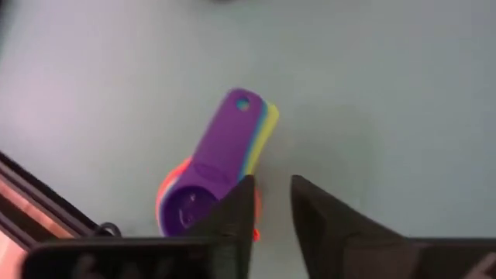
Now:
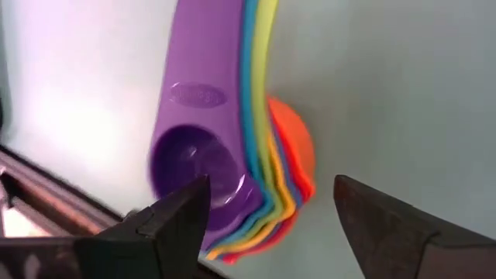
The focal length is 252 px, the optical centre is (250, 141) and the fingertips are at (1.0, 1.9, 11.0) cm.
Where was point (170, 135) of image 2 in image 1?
[184, 189]
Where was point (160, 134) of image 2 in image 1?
[178, 187]
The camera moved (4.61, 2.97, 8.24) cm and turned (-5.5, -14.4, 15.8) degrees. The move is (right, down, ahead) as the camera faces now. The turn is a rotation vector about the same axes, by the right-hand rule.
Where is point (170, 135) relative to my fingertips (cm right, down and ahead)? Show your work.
Same point in image 1: (184, 189)
Lens distortion: small
Corrected for the turn = (184, 189) rotated by (5.5, 14.4, -15.8) degrees = (260, 170)
Shift in x = 260 - 170 = 90 px
Pixels from centre = 260 - 250 = 10 px
Depth = (focal length × move right - pixels from centre × move ahead) / shift = (252 × 4.61 - 10 × 8.24) / 90 = (1161.72 - 82.4) / 90 = 1079.32 / 90 = 12.0 cm
Right of the camera = (x - centre x) × depth / focal length = (170 - 250) × 12.0 / 252 = -3.8 cm
Down from the camera = (y - centre y) × depth / focal length = (135 - 141) × 12.0 / 252 = -0.3 cm
From the fingertips = (right, down, depth) - fingertips = (-3.8, -0.3, 12.0) - (1.0, 1.9, 11.0) = (-4.8, -2.2, 1.0) cm
If I closed now, would that point be between the fingertips? no
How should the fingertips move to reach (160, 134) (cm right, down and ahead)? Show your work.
Same point in image 1: (178, 187)
Lens distortion: small
Corrected for the turn = (178, 187) rotated by (5.5, 14.4, -15.8) degrees = (254, 170)
Shift in x = 254 - 160 = 94 px
Pixels from centre = 254 - 250 = 4 px
Depth = (focal length × move right - pixels from centre × move ahead) / shift = (252 × 4.61 - 4 × 8.24) / 94 = (1161.72 - 32.96) / 94 = 1128.76 / 94 = 12.0 cm
Right of the camera = (x - centre x) × depth / focal length = (160 - 250) × 12.0 / 252 = -4.3 cm
Down from the camera = (y - centre y) × depth / focal length = (134 - 141) × 12.0 / 252 = -0.3 cm
From the fingertips = (right, down, depth) - fingertips = (-4.3, -0.3, 12.0) - (1.0, 1.9, 11.0) = (-5.3, -2.2, 1.0) cm
If I closed now, would that point be between the fingertips? no
